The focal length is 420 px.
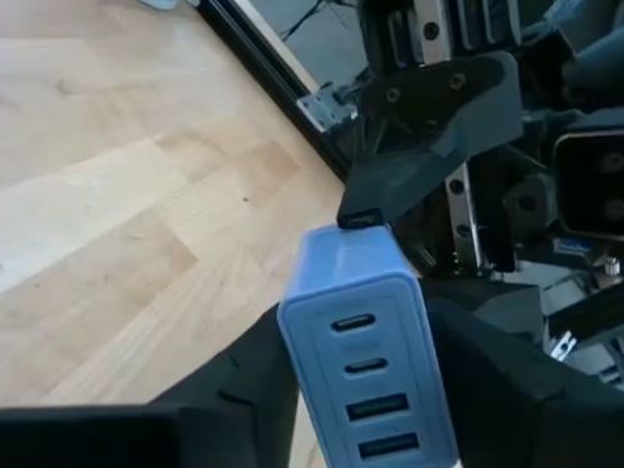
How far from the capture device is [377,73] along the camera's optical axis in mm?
170

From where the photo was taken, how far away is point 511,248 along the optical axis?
17.9 centimetres

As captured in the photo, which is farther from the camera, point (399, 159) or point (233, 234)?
point (233, 234)

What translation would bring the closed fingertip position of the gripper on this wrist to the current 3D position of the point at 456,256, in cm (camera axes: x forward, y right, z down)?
(7.8, 5.2, -1.0)

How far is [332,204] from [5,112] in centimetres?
30.8

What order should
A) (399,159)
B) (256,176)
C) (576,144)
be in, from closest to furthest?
(399,159), (576,144), (256,176)

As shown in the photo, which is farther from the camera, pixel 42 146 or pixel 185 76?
pixel 185 76

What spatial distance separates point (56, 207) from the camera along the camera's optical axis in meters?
0.24

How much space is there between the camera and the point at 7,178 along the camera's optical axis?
0.23 meters

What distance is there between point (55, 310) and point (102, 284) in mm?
29

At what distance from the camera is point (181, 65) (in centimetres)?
40.8

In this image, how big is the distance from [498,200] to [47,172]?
0.24 meters

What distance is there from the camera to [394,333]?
0.08 metres

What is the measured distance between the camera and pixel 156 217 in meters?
0.28

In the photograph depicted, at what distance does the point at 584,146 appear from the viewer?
0.520 feet

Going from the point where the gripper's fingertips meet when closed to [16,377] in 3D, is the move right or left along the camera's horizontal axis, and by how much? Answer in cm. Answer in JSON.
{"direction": "left", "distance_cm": 13.9}

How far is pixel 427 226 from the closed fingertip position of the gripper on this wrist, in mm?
102

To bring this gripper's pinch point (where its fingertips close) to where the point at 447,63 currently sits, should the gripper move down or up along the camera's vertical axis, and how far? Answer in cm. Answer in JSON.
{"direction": "up", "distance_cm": 8.0}

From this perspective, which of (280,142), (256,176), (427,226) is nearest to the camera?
(427,226)

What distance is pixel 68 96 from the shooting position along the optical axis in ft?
0.94

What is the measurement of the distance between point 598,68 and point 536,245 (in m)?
0.09

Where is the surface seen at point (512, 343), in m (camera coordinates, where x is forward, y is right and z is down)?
(0.075, 0.037, 0.020)

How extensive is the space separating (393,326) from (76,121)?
27.8cm

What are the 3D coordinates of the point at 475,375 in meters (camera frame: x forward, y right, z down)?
(0.076, 0.030, 0.026)

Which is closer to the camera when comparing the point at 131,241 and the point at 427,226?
the point at 427,226

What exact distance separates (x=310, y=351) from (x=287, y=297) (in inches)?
0.45

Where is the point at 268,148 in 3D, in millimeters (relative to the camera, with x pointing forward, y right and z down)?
(442, -45, -89)
